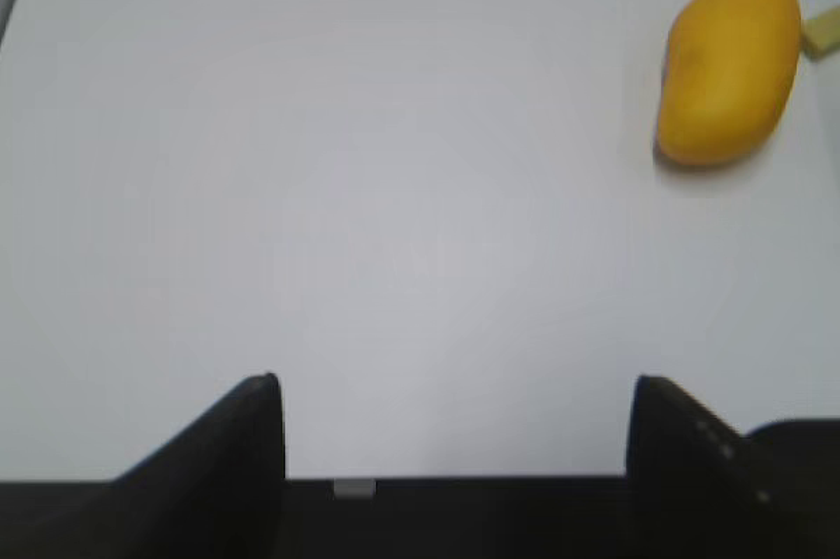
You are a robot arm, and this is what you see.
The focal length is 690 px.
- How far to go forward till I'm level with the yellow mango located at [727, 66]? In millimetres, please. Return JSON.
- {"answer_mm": 242}
